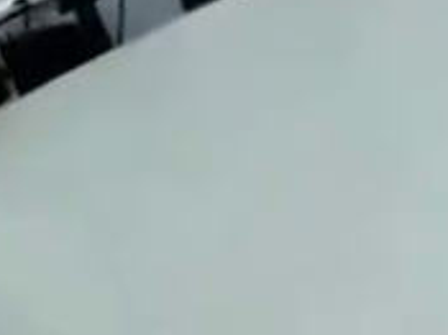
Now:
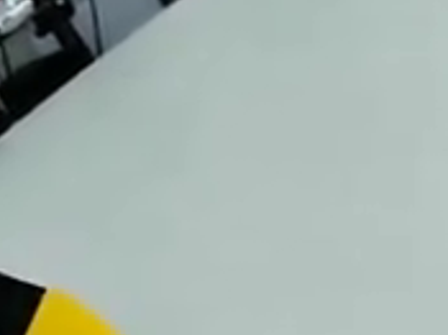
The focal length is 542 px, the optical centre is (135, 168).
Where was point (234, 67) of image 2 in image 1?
[256, 88]
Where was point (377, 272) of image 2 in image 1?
[372, 325]
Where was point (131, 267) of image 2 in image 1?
[132, 269]
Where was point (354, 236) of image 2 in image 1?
[355, 286]
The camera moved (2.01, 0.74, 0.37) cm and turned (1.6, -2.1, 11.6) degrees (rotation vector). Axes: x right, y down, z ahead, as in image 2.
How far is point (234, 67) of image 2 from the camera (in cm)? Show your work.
Match in image 1: (256, 88)
Lens distortion: small
With the camera's turn undone = (256, 88) rotated by (-1.6, 2.1, -11.6) degrees = (259, 78)
Parallax in x = 259 − 234 = 25 px
Pixels from centre = 259 − 135 = 124 px
Depth = (focal length × move right − pixels from centre × move ahead) / parallax = (542 × 2.01 − 124 × 0.37) / 25 = (1089.42 − 45.88) / 25 = 1043.54 / 25 = 41.7 cm
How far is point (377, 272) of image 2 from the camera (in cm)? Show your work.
Match in image 1: (372, 325)
Lens distortion: too large to triangulate
Depth by eye ≈ 16.8 cm
